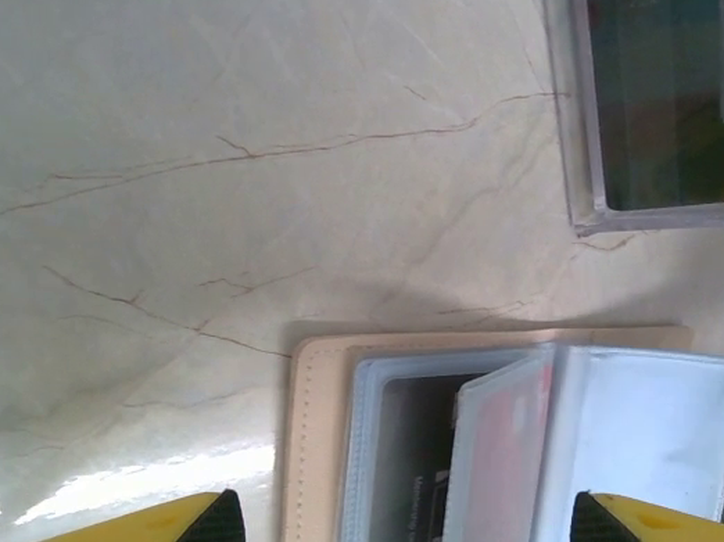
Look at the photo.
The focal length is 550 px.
Q: Is the red credit card at (506, 488)'s pixel x-coordinate less than half the image width?
A: no
Q: Hooking the red credit card at (506, 488) and towing it rightward across the picture would take it which way, toward the centre or away from the centre?
A: away from the centre
